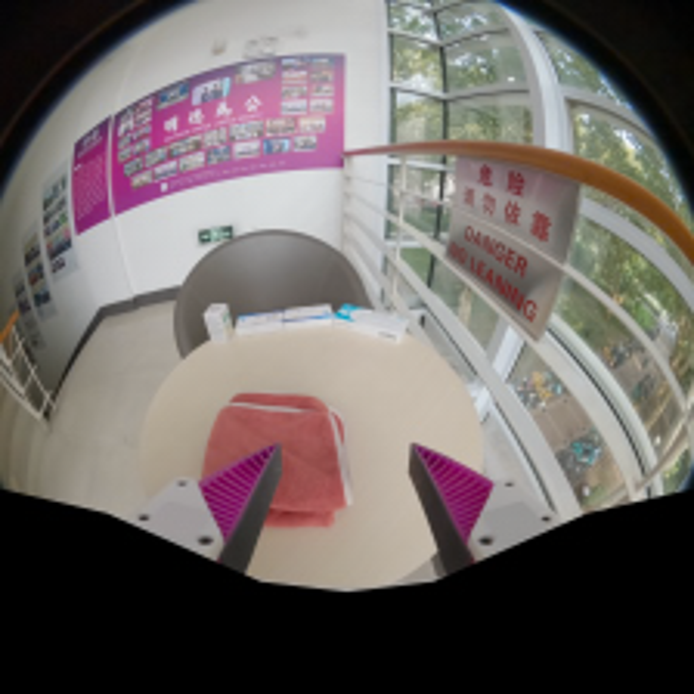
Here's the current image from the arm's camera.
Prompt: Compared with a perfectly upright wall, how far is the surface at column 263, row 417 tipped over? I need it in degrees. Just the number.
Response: 84

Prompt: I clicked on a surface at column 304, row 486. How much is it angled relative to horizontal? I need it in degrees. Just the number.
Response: 24

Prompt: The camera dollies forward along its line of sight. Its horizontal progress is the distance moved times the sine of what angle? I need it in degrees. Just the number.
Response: 51

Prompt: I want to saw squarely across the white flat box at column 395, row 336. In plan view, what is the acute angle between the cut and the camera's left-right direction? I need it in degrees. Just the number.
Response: 70

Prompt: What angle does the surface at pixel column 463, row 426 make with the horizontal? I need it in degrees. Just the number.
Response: 0

